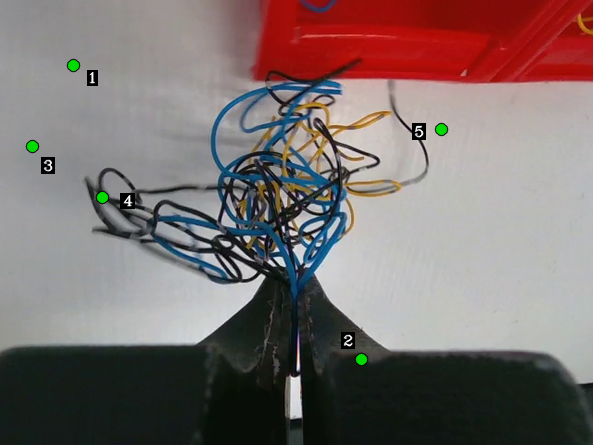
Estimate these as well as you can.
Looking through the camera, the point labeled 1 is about 6.9 inches away.
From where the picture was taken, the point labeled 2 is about 1.2 inches away.
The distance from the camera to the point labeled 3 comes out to 7.1 inches.
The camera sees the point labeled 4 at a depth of 7.7 inches.
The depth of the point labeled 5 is 9.3 inches.
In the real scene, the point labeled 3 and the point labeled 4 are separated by 1.4 inches, point to point.
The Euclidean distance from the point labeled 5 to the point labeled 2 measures 9.1 inches.
